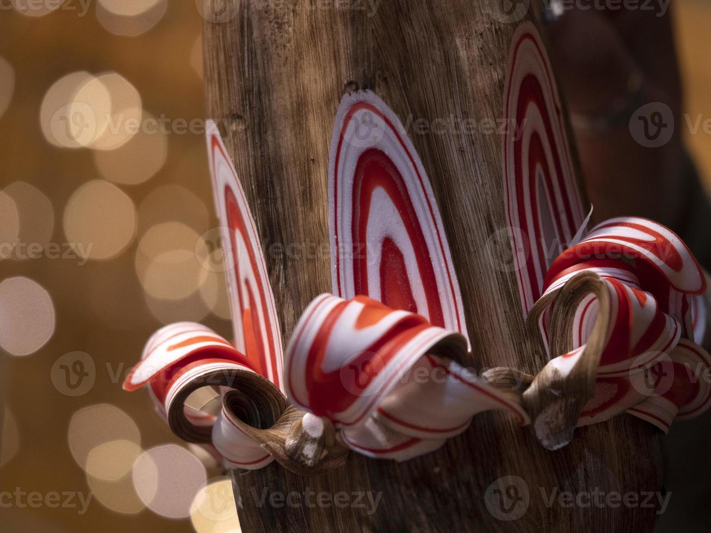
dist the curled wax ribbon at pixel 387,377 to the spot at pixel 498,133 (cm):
7.1
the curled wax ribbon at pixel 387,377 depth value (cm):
19.4
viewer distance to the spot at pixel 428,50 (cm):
23.1
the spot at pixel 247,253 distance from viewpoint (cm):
24.4
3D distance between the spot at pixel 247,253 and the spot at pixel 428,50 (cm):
6.6
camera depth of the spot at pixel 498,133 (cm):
23.3
